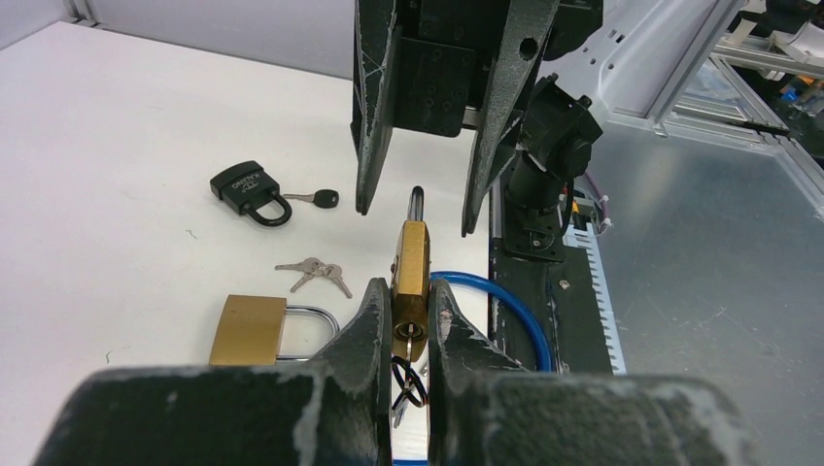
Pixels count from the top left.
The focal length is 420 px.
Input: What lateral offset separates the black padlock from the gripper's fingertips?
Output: Left 18.0 cm.
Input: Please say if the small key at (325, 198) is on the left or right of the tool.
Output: Left.
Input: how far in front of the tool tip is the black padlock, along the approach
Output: 24.0 cm.
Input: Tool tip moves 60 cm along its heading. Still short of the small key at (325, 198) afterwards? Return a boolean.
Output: False
